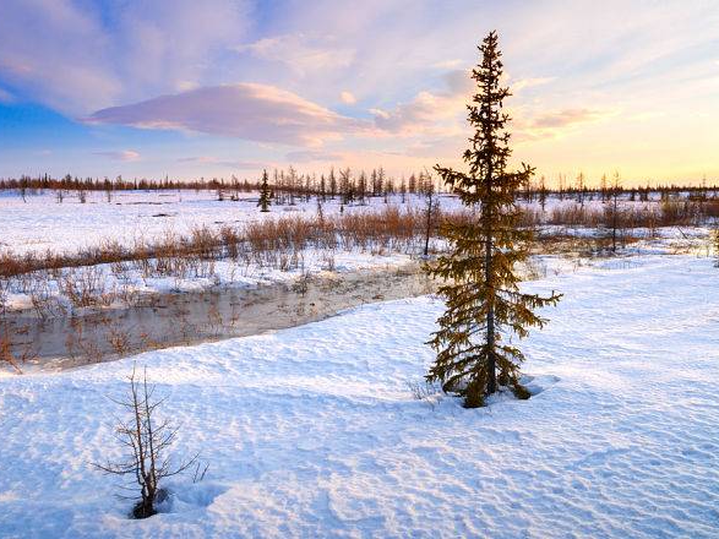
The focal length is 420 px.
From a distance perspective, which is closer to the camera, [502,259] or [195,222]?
[502,259]

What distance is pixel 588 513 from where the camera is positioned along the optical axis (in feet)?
10.9

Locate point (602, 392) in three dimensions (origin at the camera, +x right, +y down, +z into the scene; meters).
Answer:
(3.28, 1.67, 5.54)

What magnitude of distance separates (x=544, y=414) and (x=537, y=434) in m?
0.57

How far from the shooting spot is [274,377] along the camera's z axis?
25.9 feet

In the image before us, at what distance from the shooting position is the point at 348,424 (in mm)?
5715

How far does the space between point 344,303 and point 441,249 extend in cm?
1465

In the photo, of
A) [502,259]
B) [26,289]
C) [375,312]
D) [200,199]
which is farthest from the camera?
[200,199]

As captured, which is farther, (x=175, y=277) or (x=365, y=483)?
(x=175, y=277)

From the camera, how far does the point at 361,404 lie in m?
6.30

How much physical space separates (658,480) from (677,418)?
1.36m

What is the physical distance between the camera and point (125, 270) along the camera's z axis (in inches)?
754

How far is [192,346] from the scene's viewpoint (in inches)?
404

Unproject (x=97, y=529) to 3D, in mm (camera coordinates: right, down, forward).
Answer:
(-2371, 2359, 3819)

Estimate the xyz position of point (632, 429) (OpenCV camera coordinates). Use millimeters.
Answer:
(2967, 1735, 4441)

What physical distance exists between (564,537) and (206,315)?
12.3 meters

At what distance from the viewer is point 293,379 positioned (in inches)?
306

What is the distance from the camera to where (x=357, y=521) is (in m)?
3.61

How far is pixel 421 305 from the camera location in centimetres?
1334

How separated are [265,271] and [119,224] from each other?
22.2m

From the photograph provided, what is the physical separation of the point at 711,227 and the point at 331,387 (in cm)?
4835

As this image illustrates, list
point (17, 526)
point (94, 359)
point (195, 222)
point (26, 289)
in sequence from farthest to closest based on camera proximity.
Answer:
point (195, 222) > point (26, 289) > point (94, 359) > point (17, 526)

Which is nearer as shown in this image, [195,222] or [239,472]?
[239,472]
